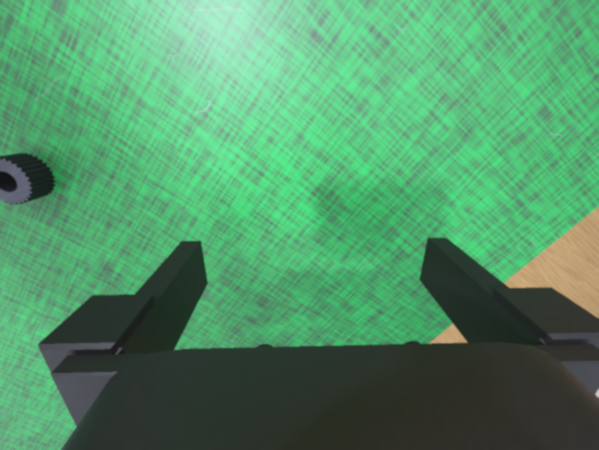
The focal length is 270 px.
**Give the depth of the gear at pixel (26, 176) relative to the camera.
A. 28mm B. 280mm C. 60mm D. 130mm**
D

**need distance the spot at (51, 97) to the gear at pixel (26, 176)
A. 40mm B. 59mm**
A

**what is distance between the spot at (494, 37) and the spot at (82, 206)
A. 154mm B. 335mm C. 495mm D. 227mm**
D

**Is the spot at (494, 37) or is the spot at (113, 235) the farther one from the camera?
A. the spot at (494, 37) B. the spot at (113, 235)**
B

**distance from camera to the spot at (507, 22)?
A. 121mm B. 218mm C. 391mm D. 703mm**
A

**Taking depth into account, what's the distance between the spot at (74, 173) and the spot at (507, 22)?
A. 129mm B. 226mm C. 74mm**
B

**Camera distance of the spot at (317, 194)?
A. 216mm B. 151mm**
B

